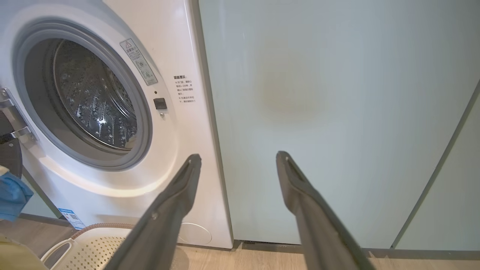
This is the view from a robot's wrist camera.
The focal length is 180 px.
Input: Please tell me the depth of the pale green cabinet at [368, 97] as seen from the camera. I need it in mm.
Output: 280
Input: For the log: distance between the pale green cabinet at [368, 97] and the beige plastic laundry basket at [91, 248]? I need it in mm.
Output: 785
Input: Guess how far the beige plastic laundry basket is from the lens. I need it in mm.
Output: 515
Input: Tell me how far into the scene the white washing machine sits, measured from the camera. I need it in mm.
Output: 441
